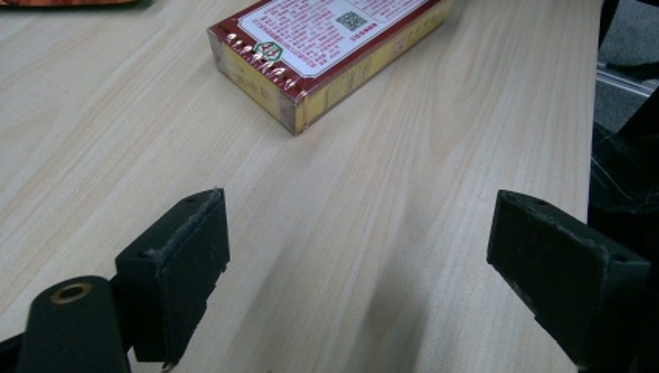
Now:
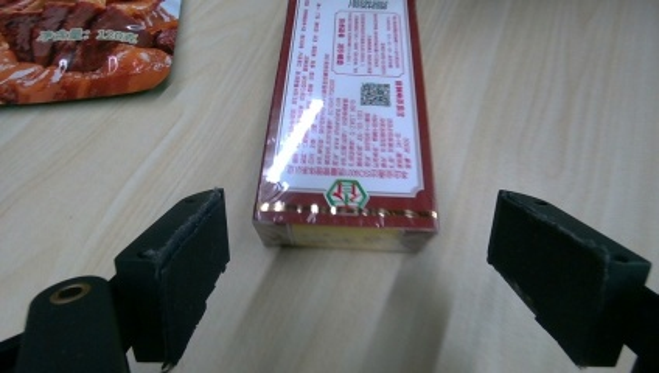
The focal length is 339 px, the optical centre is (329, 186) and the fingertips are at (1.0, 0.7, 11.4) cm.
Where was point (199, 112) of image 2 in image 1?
[179, 24]
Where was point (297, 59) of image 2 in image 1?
out of view
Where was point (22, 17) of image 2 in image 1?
out of view
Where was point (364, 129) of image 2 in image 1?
[320, 31]
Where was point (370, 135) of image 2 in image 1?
[320, 36]
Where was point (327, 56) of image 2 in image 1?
out of view
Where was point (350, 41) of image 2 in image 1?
out of view
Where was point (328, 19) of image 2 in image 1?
out of view
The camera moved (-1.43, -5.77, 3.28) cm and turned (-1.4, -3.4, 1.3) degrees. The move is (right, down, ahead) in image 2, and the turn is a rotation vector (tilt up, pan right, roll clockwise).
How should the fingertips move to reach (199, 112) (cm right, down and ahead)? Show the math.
Same point in image 1: (179, 24)
Lens distortion: small
Without the rotation = (179, 24) rotated by (1.4, 3.4, -1.3) degrees = (197, 21)
Parallax in y = 21 − 112 = -91 px
Pixels from centre = 21 − 186 = -165 px
Depth = (focal length × move down − pixels from centre × move ahead) ÷ parallax = (339 × (-5.77) − (-165) × 3.28) ÷ (-91) = (-1956.03 − (-541.2)) ÷ (-91) = -1414.83 ÷ (-91) = 15.5 cm
Right of the camera = (x − centre x) × depth ÷ focal length = (199 − 329) × 15.5 ÷ 339 = -5.9 cm
Down from the camera = (y − centre y) × depth ÷ focal length = (112 − 186) × 15.5 ÷ 339 = -3.4 cm
Offset = (right, down, depth) − fingertips = (-5.9, -3.4, 15.5) − (1.0, 0.7, 11.4) = (-6.9, -4.1, 4.1) cm
Between the fingers? no
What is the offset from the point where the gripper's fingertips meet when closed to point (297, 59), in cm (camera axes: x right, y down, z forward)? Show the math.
Same point in image 1: out of view, so can't triangulate
Depth by eye ≈ 13.5 cm
Right of the camera = (x − centre x) × depth ÷ focal length = (297 − 329) × 13.5 ÷ 339 = -1.3 cm
Down from the camera = (y − centre y) × depth ÷ focal length = (59 − 186) × 13.5 ÷ 339 = -5.1 cm
Offset = (right, down, depth) − fingertips = (-1.3, -5.1, 13.5) − (1.0, 0.7, 11.4) = (-2.3, -5.8, 2.1) cm
Between the fingers? no
